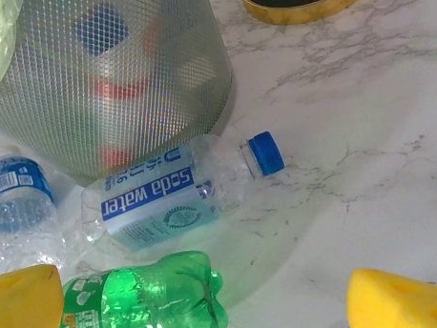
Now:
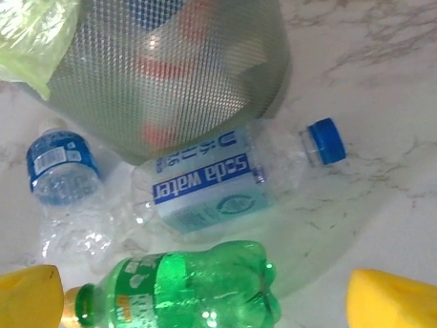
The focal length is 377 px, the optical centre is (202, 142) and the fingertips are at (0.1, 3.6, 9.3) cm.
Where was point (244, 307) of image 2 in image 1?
[189, 316]
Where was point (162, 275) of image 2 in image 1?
[110, 291]
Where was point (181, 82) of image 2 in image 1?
[129, 102]
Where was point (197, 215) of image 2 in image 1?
[145, 230]
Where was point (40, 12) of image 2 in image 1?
out of view
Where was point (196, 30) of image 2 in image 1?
[142, 54]
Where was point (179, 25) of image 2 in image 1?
[126, 49]
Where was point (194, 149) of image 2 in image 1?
[141, 166]
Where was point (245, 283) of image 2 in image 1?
[189, 292]
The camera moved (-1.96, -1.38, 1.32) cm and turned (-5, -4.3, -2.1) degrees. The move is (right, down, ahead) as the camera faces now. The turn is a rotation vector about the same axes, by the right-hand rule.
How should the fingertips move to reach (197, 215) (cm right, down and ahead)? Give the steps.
Same point in image 1: (145, 230)
Lens distortion: small
Without the rotation = (145, 230) rotated by (5, 4.3, 2.1) degrees = (172, 194)
Parallax in x = 172 - 197 = -25 px
Pixels from centre = 172 - 202 = -30 px
Depth = (focal length * move right - pixels from centre * move ahead) / parallax = (377 * (-1.96) - (-30) * 1.32) / (-25) = (-738.92 - (-39.6)) / (-25) = -699.32 / (-25) = 28.0 cm
Right of the camera = (x - centre x) * depth / focal length = (197 - 202) * 28.0 / 377 = -0.4 cm
Down from the camera = (y - centre y) * depth / focal length = (215 - 142) * 28.0 / 377 = 5.4 cm
Offset = (right, down, depth) - fingertips = (-0.4, 5.4, 28.0) - (0.1, 3.6, 9.3) = (-0.5, 1.8, 18.7) cm
Would closing now pinch that exact spot? no
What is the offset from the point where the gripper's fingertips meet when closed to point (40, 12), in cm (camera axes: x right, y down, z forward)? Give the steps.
Same point in image 1: out of view, so can't triangulate
Estimated depth ≈ 17.1 cm
Right of the camera = (x - centre x) * depth / focal length = (40 - 202) * 17.1 / 377 = -7.3 cm
Down from the camera = (y - centre y) * depth / focal length = (12 - 142) * 17.1 / 377 = -5.9 cm
Offset = (right, down, depth) - fingertips = (-7.3, -5.9, 17.1) - (0.1, 3.6, 9.3) = (-7.4, -9.5, 7.8) cm
Would closing now pinch that exact spot? no
